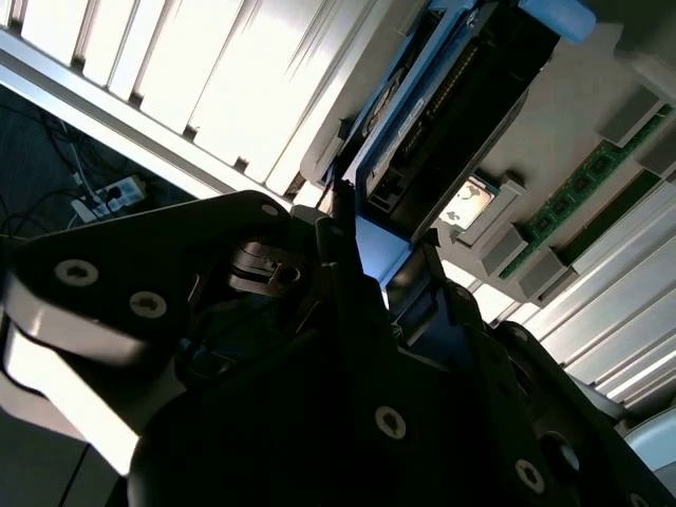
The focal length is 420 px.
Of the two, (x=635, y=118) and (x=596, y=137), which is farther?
(x=596, y=137)

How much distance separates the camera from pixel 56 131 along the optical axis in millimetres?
1133

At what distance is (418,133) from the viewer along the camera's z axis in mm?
135

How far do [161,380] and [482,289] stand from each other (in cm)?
29.9

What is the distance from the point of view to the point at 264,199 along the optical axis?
0.114 m

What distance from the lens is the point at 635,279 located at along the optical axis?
0.315 metres

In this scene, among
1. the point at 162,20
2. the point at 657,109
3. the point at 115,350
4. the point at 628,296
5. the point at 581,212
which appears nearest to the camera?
the point at 115,350

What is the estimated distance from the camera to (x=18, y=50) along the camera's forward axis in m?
0.261

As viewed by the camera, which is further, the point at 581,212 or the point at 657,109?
the point at 581,212

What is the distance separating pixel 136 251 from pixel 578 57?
0.859 feet

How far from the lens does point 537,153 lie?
0.265 m

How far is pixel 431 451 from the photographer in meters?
0.069

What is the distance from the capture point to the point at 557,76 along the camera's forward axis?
9.54 inches

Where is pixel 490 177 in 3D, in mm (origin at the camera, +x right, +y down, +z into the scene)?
(102, -48, 275)

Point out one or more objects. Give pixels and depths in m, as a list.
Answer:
- disk [465,100]: 0.131 m

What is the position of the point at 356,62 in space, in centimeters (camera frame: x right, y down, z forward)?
(1.2, -11.4, 25.2)

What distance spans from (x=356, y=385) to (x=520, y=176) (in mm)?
247

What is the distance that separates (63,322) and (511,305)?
0.330 metres
